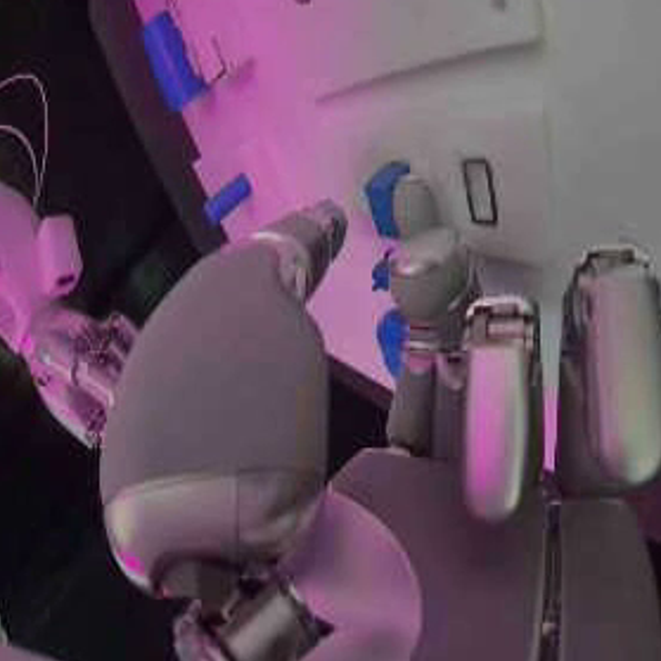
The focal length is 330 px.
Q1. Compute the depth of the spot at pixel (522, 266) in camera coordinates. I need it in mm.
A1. ~119 millimetres

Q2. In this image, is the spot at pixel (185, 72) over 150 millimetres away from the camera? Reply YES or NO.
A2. YES

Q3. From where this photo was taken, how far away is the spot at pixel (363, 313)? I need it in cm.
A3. ~25.4 centimetres

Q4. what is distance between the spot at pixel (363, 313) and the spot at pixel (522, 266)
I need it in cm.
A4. ~14.7 centimetres

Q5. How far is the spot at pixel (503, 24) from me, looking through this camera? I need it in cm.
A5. ~6.5 centimetres

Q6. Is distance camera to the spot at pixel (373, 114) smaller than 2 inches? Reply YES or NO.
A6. NO

